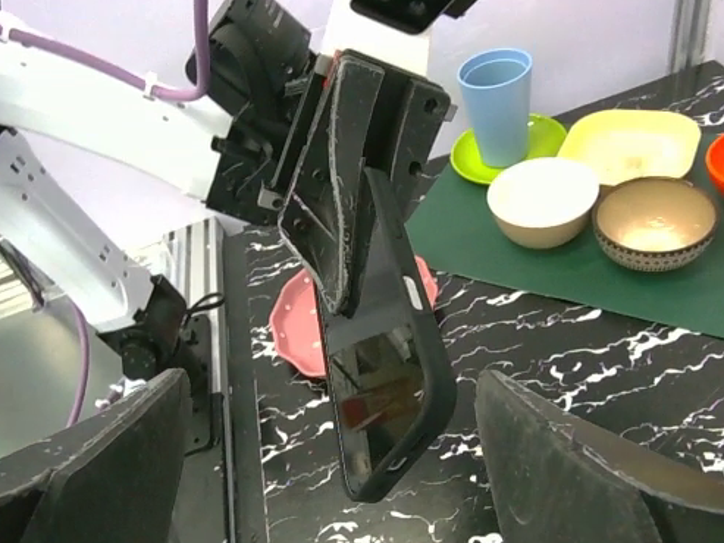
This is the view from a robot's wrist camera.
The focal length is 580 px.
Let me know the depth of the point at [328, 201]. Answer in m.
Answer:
About 0.296m from the camera.
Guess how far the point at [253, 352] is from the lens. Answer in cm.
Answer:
I'd say 67.7cm.
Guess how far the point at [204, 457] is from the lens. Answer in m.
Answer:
0.589m or so.
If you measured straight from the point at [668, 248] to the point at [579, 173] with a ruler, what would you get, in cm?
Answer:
The distance is about 12.3cm.
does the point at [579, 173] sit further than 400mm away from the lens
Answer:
yes
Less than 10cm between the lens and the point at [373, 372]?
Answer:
no
